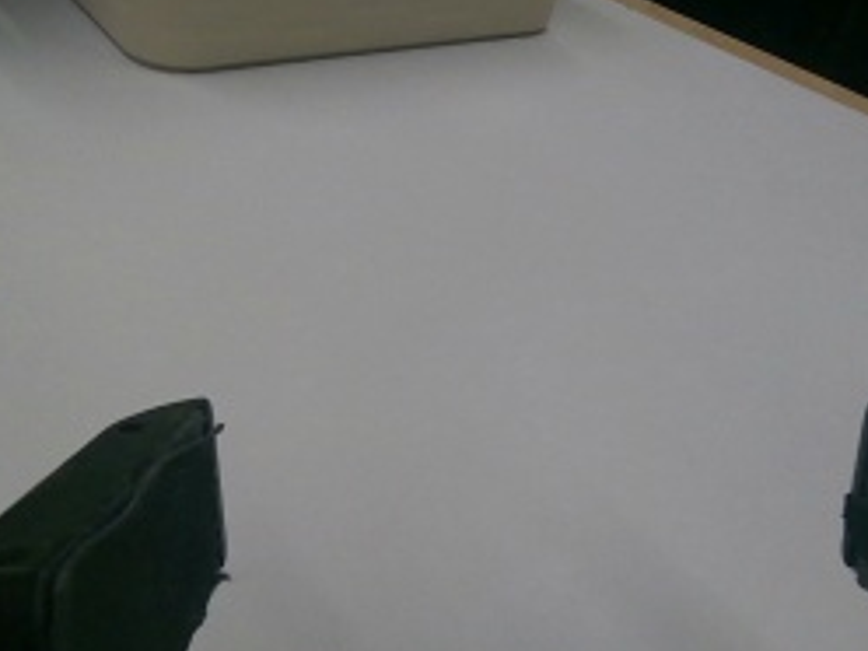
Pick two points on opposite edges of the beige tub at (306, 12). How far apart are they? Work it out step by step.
Actual size: about 24.3 cm
Edges: (89, 17), (551, 17)
Size in the image = 551 - 89 = 462 px
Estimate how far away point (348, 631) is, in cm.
15.4
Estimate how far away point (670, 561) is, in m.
0.179
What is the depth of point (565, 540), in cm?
17.9
